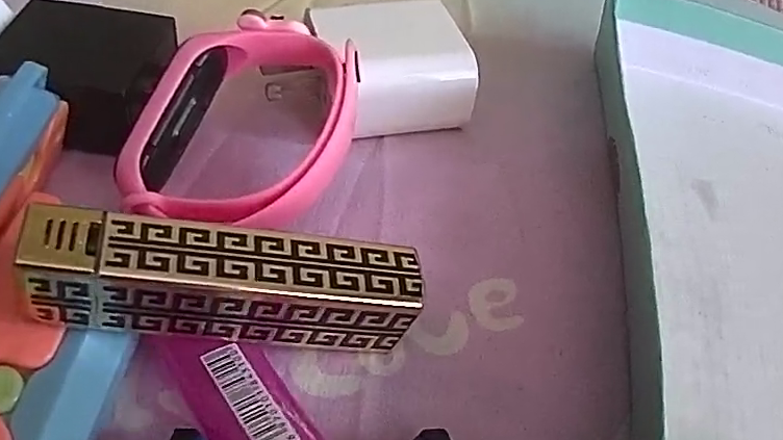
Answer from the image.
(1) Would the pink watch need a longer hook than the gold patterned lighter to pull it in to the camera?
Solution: yes
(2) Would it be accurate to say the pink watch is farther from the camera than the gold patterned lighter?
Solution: yes
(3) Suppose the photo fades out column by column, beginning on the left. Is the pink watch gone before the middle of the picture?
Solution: yes
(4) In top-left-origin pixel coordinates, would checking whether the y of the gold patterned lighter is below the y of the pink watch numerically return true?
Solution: no
